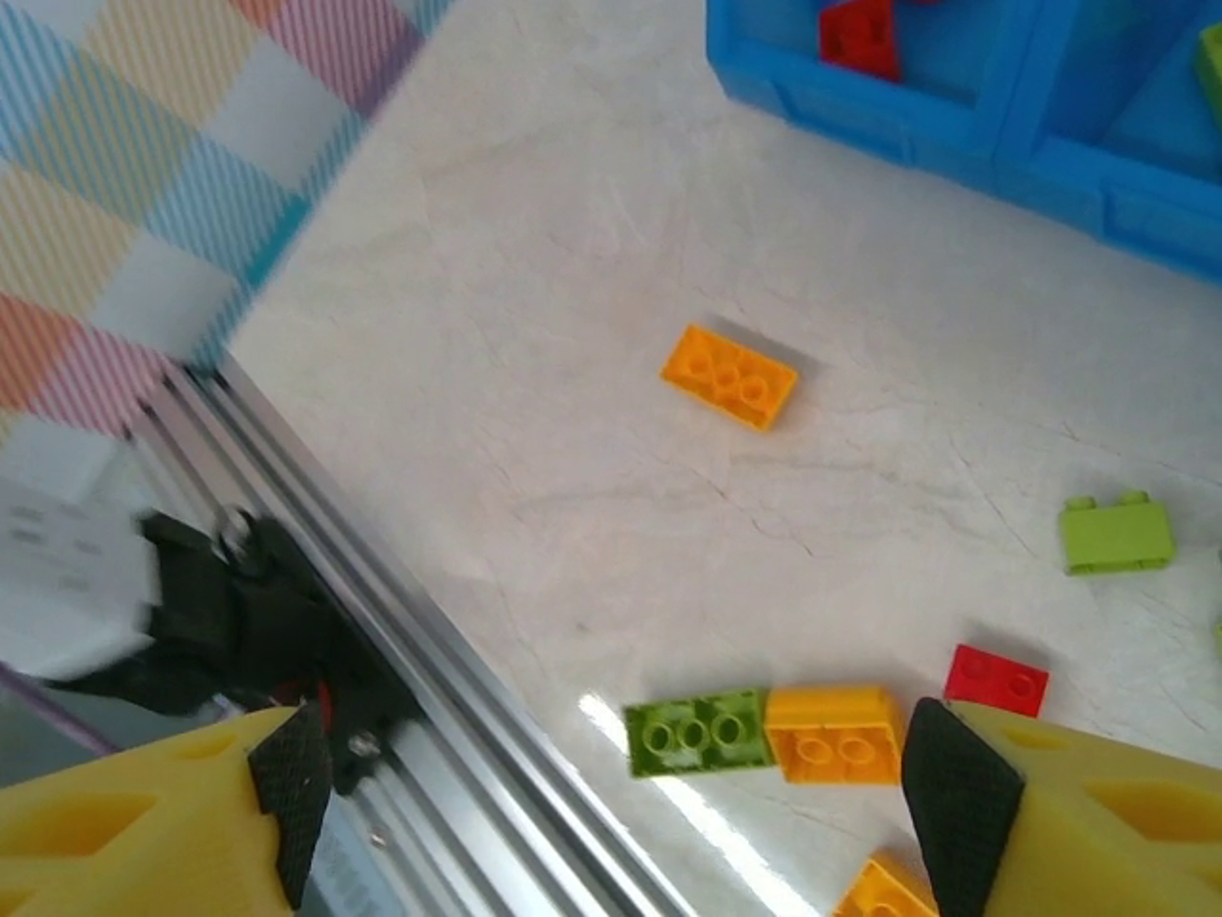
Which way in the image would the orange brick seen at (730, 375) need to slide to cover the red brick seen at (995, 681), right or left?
right
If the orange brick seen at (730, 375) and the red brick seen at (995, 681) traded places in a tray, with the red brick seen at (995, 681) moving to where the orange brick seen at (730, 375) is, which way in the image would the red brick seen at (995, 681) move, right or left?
left
